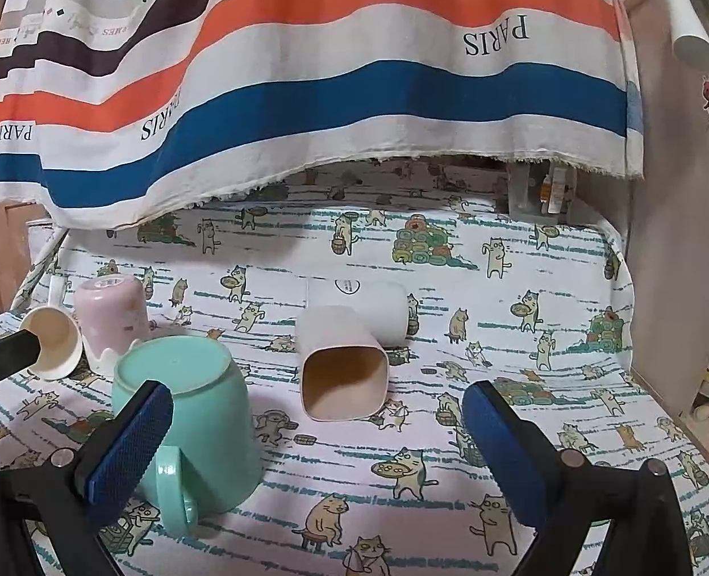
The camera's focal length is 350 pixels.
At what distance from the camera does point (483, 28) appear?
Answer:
35 centimeters
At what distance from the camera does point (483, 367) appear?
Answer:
38 centimeters
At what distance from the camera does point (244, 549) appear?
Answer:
15 centimeters
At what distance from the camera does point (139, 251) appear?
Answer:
47 centimeters
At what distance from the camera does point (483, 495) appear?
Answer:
19 centimeters
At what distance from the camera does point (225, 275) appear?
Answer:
47 centimeters
